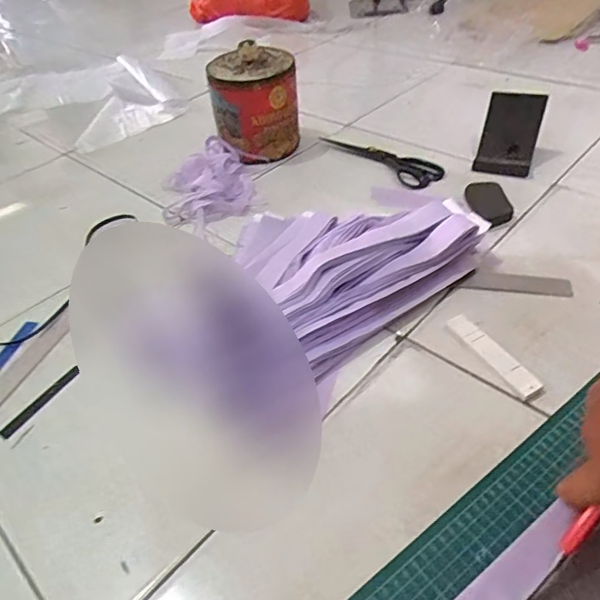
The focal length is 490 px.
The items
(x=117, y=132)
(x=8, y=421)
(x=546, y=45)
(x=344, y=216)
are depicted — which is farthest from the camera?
(x=546, y=45)

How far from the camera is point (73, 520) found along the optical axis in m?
0.421

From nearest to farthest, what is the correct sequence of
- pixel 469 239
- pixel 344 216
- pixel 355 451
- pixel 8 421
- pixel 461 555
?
pixel 461 555, pixel 355 451, pixel 8 421, pixel 469 239, pixel 344 216

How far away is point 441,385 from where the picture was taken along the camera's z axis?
0.496 meters

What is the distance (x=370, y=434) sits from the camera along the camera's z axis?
457mm

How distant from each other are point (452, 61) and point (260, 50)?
58.0 centimetres

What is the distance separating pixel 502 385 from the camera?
1.591 feet

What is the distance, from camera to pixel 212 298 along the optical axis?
0.553 meters

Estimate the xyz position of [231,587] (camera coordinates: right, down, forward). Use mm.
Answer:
(-52, 219, 371)

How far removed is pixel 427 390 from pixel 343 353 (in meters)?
0.094

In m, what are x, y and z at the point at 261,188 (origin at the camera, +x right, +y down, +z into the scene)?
(-0.061, -0.180, 0.790)

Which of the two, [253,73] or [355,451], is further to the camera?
[253,73]

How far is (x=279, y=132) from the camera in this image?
2.737 ft

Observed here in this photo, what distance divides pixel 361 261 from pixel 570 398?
253 millimetres

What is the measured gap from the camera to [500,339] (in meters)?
0.525

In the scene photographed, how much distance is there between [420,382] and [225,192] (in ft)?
1.454

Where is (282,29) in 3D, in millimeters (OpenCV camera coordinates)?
(-51, -781, 1410)

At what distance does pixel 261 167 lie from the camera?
2.769 feet

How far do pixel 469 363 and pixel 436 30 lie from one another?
107.4 cm

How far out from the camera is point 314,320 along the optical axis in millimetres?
524

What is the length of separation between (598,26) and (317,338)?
47.05 inches

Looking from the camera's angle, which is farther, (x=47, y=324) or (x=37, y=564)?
(x=47, y=324)
